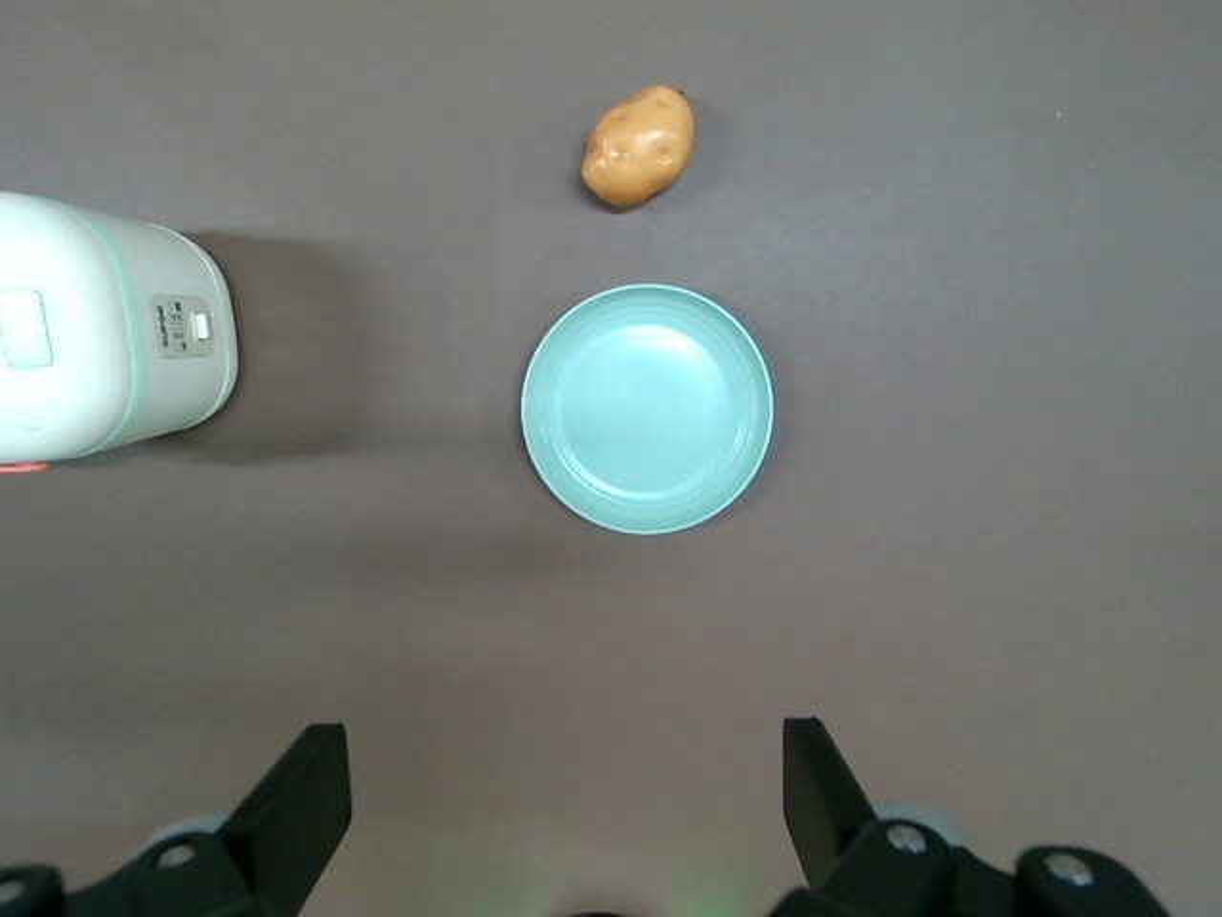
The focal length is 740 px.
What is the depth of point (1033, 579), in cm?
61.9
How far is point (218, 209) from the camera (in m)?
0.58
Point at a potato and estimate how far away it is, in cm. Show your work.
Pixel: (638, 148)
Edges: (584, 182), (693, 114)
Apparent size = sqrt((693 - 584)**2 + (182 - 114)**2) = 128 px
Physical size ~ 9.0 cm
Depth = focal length * physical size / apparent size = 740 * 9.0 / 128 = 52.0 cm
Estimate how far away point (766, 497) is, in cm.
61.0
